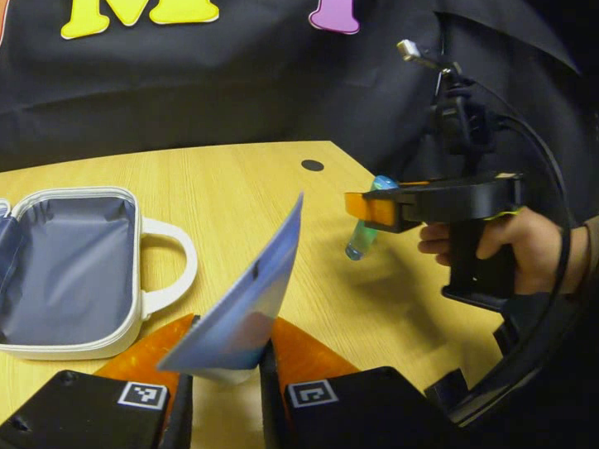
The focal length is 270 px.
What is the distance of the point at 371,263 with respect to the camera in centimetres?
40.6

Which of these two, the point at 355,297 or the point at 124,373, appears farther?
the point at 355,297

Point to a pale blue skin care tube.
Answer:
(248, 300)

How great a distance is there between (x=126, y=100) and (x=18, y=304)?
0.51 m

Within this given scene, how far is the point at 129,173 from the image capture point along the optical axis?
46.5cm

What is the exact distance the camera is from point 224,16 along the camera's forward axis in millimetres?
386

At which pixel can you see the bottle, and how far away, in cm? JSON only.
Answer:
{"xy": [364, 234], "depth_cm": 37.4}

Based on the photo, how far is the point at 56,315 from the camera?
201mm

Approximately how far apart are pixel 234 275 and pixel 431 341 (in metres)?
0.30

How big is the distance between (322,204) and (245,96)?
0.34 metres

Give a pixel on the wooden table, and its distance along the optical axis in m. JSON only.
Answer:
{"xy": [215, 176], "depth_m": 0.517}

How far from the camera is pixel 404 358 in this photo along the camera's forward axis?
0.29 m

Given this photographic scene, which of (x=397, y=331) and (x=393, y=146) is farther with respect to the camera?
(x=393, y=146)

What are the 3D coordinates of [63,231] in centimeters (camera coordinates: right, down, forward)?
(-36.4, 2.1, 29.4)

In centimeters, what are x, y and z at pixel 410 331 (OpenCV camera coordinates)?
(16.4, 16.7, 32.0)

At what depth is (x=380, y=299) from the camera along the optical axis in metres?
0.35

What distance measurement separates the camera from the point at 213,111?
545 mm

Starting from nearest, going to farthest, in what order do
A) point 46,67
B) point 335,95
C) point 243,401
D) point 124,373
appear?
1. point 124,373
2. point 243,401
3. point 46,67
4. point 335,95

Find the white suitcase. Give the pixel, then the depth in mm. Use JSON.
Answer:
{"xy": [33, 275], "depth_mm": 218}

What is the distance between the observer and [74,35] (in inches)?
9.91

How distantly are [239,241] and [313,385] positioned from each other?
0.33 metres
